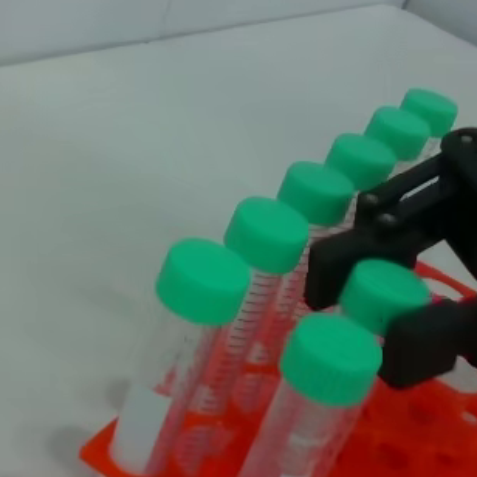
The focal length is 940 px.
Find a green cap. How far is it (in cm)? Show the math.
Pixel: (333, 358)
Endpoints: (288, 341), (374, 379)
Size in the image = √((374 - 288)² + (379 - 341)²) = 94 px
Real size ≈ 2.0 cm
Distance = focal length × real size / size in the image = 940 × 2.0 / 94 = 20.0 cm
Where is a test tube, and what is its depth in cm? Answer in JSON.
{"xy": [202, 284], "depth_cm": 21.0}
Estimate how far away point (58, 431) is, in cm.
32.5
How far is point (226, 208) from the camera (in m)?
0.49
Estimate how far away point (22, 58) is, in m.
0.55
